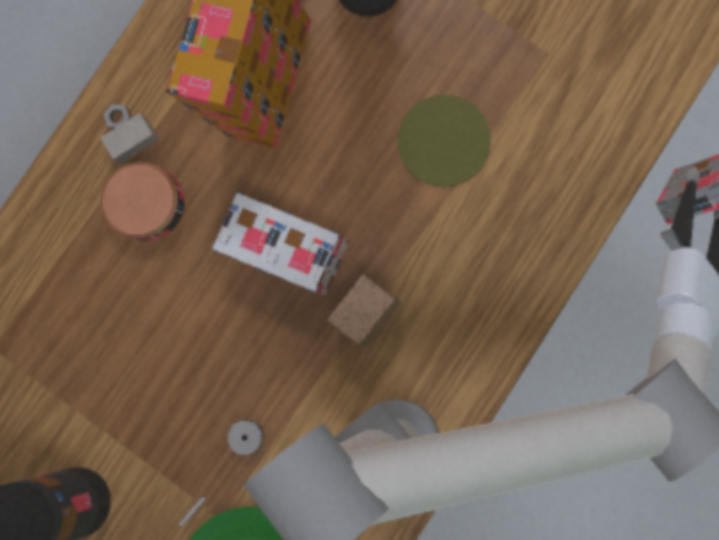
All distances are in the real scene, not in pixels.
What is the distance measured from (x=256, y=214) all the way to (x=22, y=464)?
0.38m

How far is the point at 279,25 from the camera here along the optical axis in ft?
3.86

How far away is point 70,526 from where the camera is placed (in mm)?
1177

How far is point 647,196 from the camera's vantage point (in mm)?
2125

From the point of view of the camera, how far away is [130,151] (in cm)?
129.5

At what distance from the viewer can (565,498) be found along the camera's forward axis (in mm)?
2107

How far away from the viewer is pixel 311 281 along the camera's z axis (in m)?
1.20

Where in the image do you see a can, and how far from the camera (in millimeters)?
[142, 201], 1269 millimeters

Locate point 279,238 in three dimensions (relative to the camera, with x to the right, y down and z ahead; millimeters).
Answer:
(-83, -33, 1207)

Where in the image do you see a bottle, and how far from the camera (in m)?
(20, 521), 1.085 m

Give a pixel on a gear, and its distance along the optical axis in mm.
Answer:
(240, 439), 1253 mm

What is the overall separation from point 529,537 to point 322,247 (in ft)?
3.64

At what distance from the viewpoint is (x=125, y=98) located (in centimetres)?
131.8

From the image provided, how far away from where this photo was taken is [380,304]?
46.60 inches

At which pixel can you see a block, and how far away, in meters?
(130, 137), 1.286 meters

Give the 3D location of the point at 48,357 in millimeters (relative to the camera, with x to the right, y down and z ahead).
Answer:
(-340, 96, 1307)
